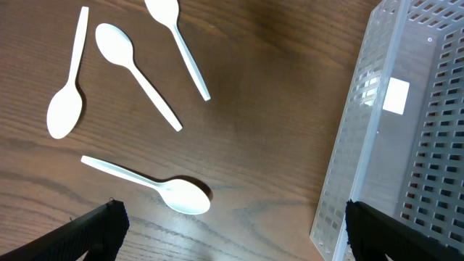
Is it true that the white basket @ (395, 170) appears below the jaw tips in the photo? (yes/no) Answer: No.
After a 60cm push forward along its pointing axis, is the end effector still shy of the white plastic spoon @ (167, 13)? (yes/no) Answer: No.
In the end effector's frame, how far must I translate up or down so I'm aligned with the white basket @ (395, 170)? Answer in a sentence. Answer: The gripper's vertical error to the white basket @ (395, 170), expressed in its own frame, is 4.4in down.
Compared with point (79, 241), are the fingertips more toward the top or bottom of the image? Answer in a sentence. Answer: The fingertips are closer to the top edge than point (79, 241).
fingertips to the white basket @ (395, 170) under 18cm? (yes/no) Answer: No.
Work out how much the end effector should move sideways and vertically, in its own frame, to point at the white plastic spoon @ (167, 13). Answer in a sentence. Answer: The in-plane displacement from the gripper axis to the white plastic spoon @ (167, 13) amounts to 3.3in left and 3.0in up.
